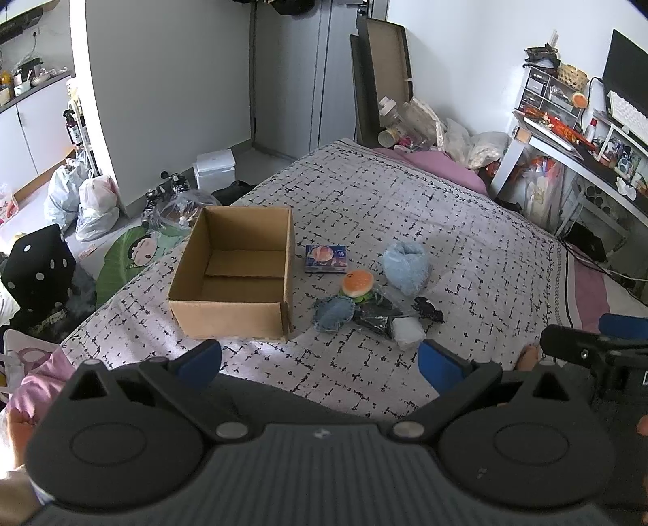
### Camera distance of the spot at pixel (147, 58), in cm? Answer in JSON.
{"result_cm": 89.5}

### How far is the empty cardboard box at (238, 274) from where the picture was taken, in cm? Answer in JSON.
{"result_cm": 48.6}

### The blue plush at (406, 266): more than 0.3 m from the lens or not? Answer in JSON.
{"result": true}

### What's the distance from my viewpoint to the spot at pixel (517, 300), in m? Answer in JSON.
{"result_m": 0.476}

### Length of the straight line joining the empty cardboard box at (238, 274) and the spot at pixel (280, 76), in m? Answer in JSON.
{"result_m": 1.359}

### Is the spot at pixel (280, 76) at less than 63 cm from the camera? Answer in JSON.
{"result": false}

